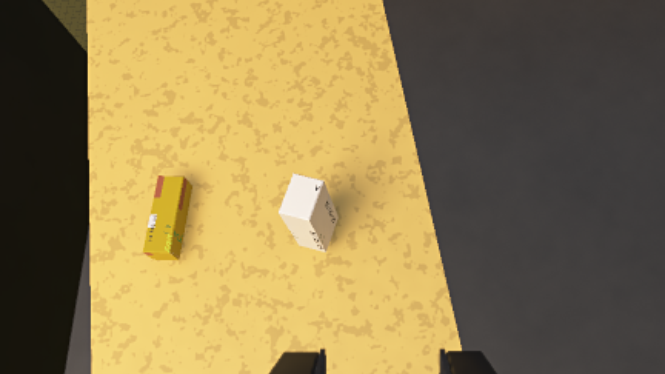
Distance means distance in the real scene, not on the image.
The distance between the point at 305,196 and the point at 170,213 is 0.124 meters.
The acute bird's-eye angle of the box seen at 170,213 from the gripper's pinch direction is 86 deg.
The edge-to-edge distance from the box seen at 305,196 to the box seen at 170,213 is 0.092 meters.
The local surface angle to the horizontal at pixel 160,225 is 0 deg.
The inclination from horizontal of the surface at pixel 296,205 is 0 deg.
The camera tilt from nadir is 26 deg.
